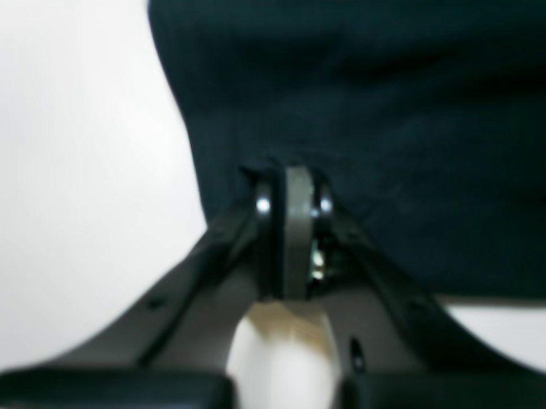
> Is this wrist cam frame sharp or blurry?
It's blurry, with soft edges throughout.
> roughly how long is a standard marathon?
About 42.2 km
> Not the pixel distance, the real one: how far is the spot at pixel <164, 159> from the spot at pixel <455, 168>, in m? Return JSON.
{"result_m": 0.128}
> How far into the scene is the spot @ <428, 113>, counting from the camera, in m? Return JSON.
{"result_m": 0.125}
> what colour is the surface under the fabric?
It's white or off-white.
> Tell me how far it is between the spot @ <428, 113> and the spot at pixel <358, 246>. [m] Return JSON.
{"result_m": 0.078}
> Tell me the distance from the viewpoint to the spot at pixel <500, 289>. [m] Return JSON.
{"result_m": 0.113}
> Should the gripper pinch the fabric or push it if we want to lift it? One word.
Pinch
